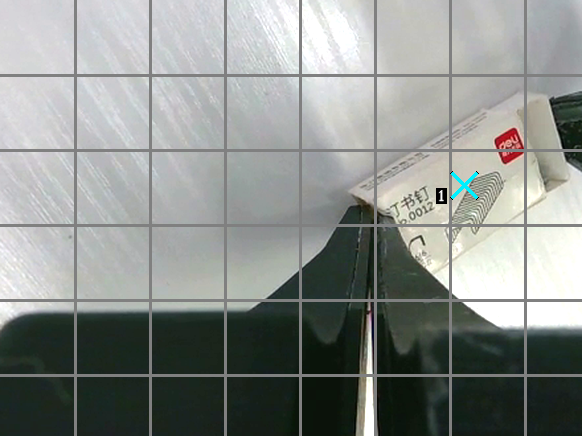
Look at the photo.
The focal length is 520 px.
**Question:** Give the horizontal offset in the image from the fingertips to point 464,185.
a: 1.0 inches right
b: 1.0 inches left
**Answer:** a

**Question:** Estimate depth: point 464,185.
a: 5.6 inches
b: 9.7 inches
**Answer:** a

